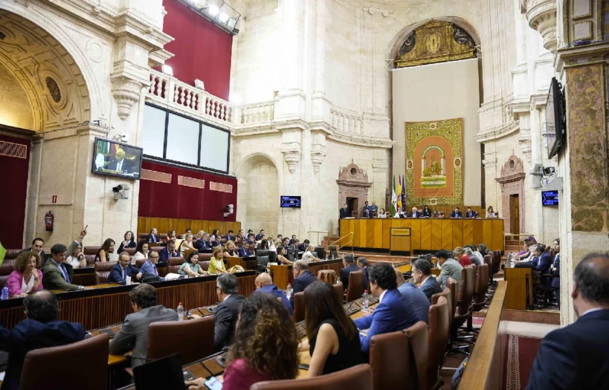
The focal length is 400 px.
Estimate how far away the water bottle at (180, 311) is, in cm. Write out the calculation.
Edge pixels: (179, 302), (180, 320)
Physical span ~ 16.3 cm
Span in the image = sqrt((180 - 179)**2 + (320 - 302)**2) = 18 px
Distance = focal length * physical span / span in the image = 400 * 16.3 / 18 = 362.2 cm
